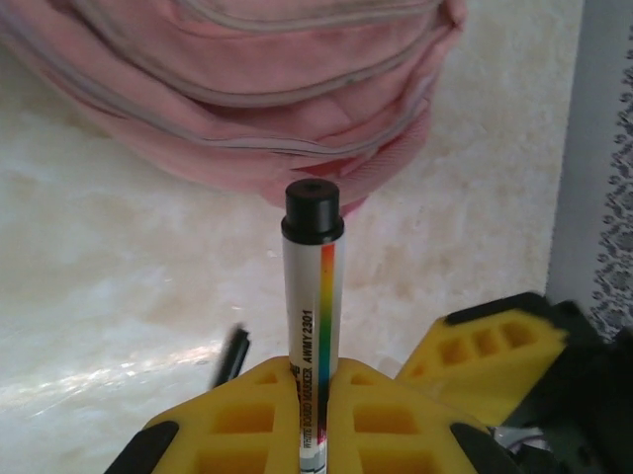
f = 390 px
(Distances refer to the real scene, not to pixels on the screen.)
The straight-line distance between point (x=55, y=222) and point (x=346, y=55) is 18.1 cm.
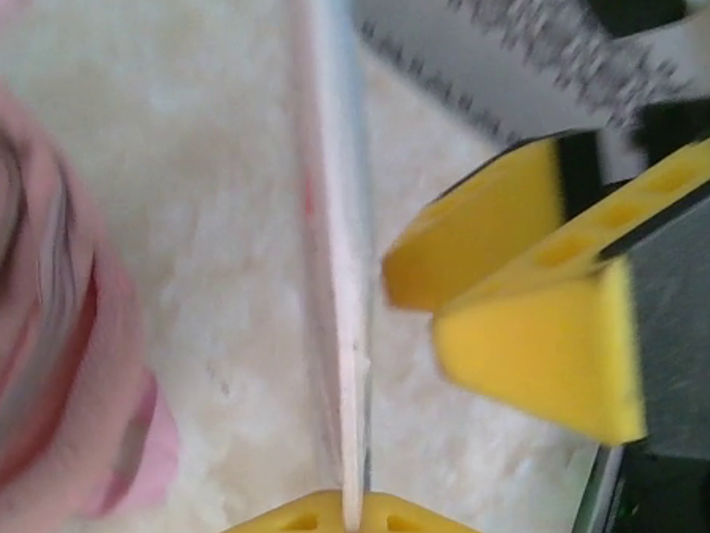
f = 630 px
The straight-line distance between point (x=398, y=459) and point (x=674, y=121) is 25.0 cm.
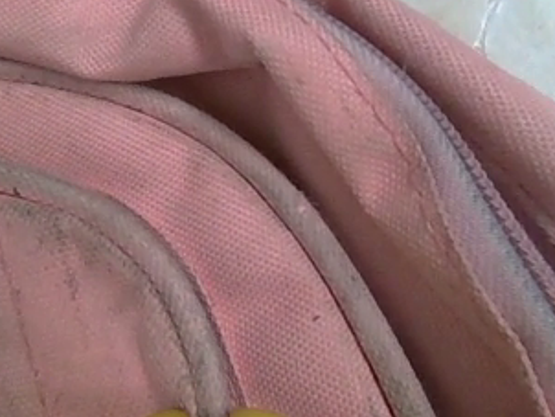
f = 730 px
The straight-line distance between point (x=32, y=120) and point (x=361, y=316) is 6.2 cm.
